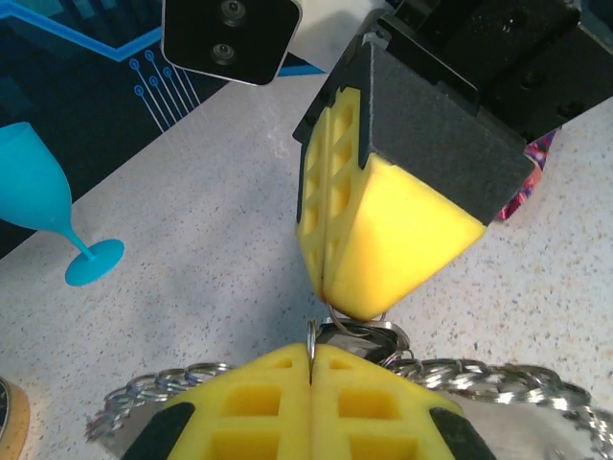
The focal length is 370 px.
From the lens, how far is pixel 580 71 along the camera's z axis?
99mm

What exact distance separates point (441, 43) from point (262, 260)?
292 mm

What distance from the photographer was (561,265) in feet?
0.933

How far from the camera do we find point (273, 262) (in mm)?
372

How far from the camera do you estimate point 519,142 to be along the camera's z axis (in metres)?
0.115

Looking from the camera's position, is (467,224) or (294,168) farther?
(294,168)

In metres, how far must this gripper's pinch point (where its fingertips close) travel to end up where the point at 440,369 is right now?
0.033

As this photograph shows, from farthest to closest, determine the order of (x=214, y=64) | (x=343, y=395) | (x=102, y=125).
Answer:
1. (x=102, y=125)
2. (x=214, y=64)
3. (x=343, y=395)

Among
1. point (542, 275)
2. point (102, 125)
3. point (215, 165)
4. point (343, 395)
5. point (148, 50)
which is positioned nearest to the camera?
point (343, 395)

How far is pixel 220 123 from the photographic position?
669 mm

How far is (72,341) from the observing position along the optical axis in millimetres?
363

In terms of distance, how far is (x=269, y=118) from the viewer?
628 millimetres

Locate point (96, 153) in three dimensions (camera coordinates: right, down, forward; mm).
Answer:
(-347, -125, 610)

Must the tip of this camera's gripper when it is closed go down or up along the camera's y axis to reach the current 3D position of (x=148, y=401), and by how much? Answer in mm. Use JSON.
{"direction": "down", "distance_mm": 21}

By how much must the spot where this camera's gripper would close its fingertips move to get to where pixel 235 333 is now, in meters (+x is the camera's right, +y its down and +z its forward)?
(-0.062, 0.055, 0.226)

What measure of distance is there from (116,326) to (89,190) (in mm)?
337

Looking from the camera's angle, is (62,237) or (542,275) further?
(62,237)

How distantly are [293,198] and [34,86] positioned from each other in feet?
1.364

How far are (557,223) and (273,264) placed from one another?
0.256 m

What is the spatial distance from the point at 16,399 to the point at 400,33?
39.6cm

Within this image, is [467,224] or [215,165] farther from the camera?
[215,165]

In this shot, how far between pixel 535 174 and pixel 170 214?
1.369ft

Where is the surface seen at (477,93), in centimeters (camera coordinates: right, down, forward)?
(5.3, -4.2, 11.5)

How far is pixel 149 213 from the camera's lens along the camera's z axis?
1.649 ft

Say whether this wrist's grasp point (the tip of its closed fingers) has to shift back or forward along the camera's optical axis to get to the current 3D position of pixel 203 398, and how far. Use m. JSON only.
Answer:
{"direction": "back", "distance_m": 0.026}

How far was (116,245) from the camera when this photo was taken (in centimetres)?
46.4

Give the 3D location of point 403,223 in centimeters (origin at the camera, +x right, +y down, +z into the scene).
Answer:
(2.3, -0.1, 8.8)
